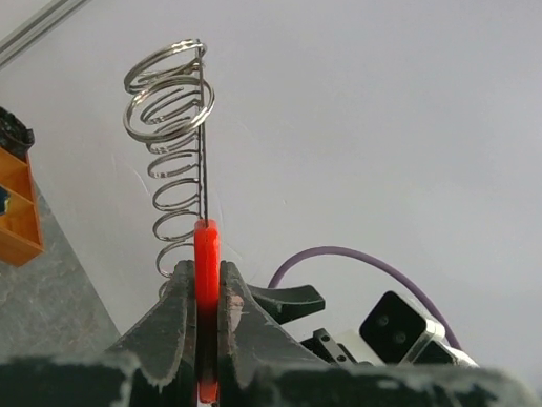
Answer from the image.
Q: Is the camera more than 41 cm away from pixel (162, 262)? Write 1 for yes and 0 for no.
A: 1
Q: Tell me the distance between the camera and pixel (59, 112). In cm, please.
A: I'd say 82.6 cm.
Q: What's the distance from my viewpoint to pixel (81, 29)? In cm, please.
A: The depth is 82.7 cm.
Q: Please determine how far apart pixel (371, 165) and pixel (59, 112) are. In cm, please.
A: roughly 57.9 cm
